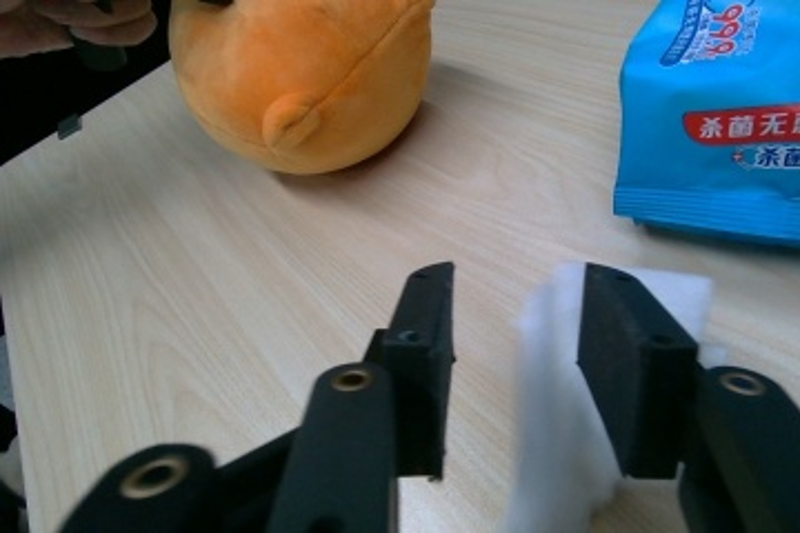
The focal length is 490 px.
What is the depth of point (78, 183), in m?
0.386
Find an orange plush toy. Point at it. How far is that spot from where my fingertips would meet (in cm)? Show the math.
Where the fingertips would meet: pixel (509, 294), depth ≈ 11.2 cm
Orange plush toy: pixel (303, 72), depth ≈ 21.8 cm
Forward = object depth − fingertip depth = 21.8 − 11.2 = 10.6 cm
Right of the fingertips ≈ -8.5 cm
Down from the fingertips ≈ -9.5 cm
Total distance = √(forward² + right² + down²) = √(10.6² + (-8.5)² + (-9.5)²) = 16.6 cm
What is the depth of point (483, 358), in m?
0.175
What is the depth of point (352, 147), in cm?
24.7
